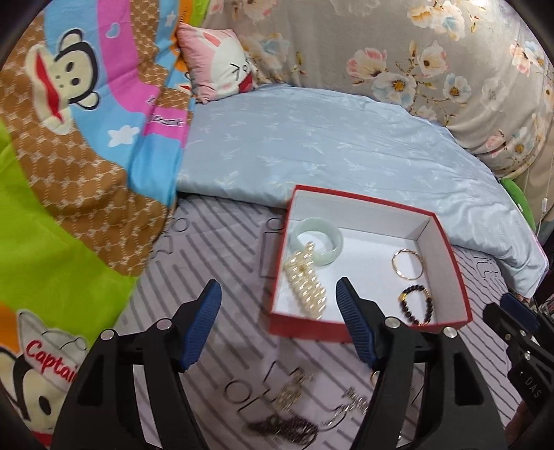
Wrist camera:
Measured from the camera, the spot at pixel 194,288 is 23.0 cm away.
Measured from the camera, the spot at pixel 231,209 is 32.8 cm away.
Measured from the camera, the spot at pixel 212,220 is 31.0 cm away.
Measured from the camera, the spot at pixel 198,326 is 7.9 cm away.
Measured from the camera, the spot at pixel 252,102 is 65.5 cm away.
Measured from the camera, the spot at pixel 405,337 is 6.2 cm away.
